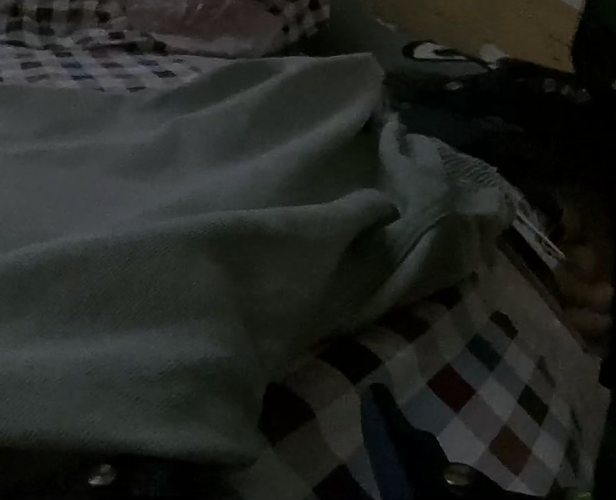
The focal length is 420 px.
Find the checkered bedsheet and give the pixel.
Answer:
(478, 381)

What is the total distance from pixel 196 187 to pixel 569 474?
0.284 metres

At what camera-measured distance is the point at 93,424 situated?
0.091 meters

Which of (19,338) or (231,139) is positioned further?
(231,139)

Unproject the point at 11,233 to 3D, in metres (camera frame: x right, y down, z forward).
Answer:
(-0.141, -0.011, 0.166)

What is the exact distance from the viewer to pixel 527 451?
0.195 m

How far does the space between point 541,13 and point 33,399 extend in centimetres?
103.8

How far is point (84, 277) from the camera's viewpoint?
0.114m

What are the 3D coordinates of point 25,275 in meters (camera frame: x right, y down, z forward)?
(-0.084, 0.006, 0.105)

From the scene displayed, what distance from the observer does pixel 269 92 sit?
303mm

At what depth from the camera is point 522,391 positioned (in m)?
0.232

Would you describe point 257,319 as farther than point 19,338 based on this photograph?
Yes

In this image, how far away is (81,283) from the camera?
0.113 metres

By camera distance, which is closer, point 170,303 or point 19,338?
point 19,338

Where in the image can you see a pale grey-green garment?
(48, 238)

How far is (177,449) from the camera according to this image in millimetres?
99

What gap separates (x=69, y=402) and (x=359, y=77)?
351 millimetres

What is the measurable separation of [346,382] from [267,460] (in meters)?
0.056

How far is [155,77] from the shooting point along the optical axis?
42.2 centimetres
